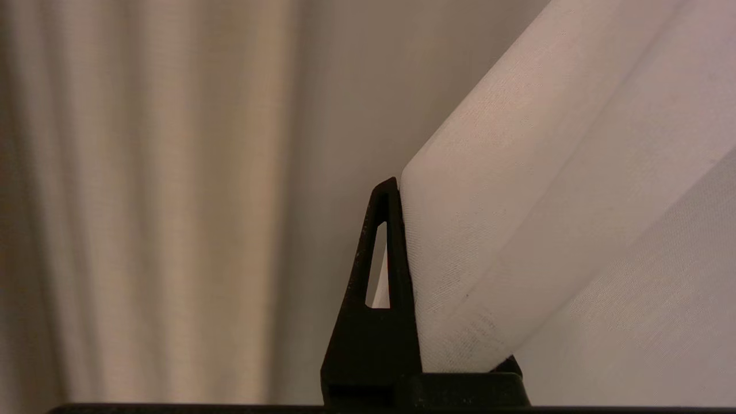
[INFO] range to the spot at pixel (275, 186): 223 millimeters
